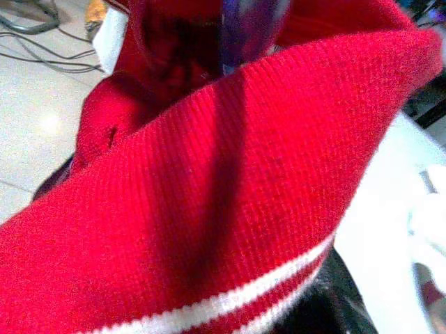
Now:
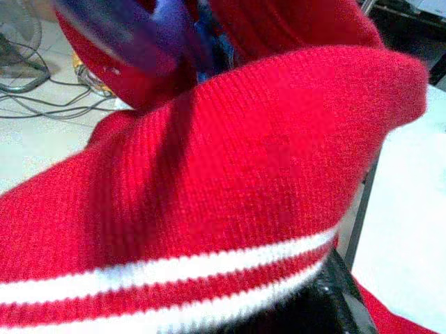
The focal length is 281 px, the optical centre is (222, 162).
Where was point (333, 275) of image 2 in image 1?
on the gripper
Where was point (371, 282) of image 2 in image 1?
hidden
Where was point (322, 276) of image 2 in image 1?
on the gripper
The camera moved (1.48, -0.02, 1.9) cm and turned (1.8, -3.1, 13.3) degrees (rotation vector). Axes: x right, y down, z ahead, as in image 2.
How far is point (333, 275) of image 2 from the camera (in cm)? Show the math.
Match in image 1: it moves with the camera, so can't triangulate
Depth by eye ≈ 6.1 cm
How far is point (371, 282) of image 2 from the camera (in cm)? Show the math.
Match in image 1: hidden, so can't triangulate
Depth by eye ≈ 22.1 cm
